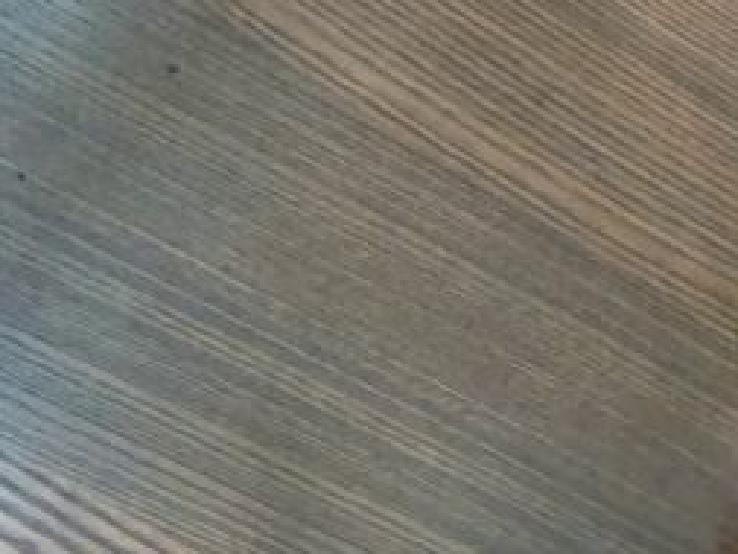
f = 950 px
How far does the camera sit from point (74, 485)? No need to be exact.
Around 25 centimeters

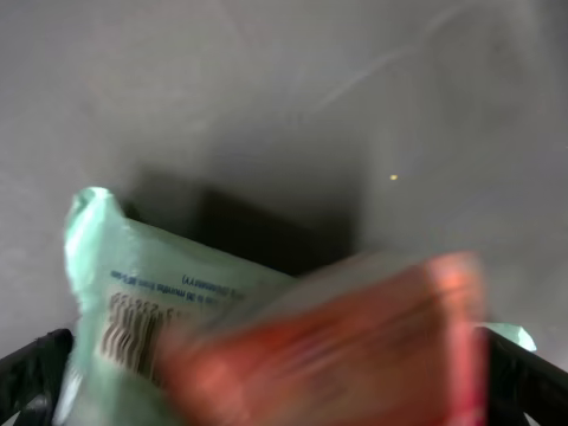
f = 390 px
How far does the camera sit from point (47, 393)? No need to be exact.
Around 8 centimeters

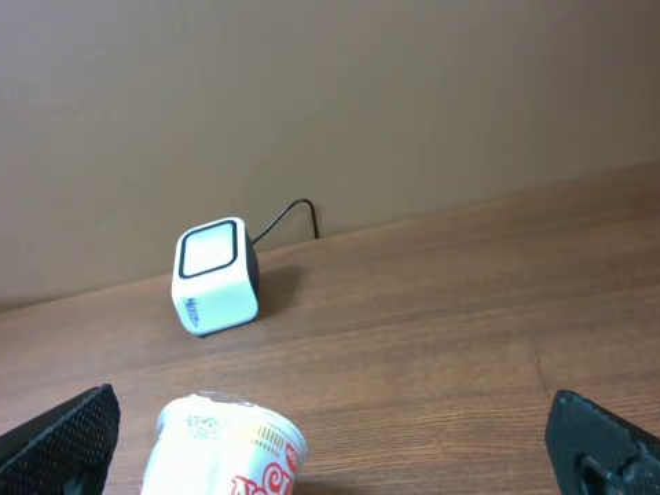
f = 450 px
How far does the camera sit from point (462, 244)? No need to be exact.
Around 52 centimeters

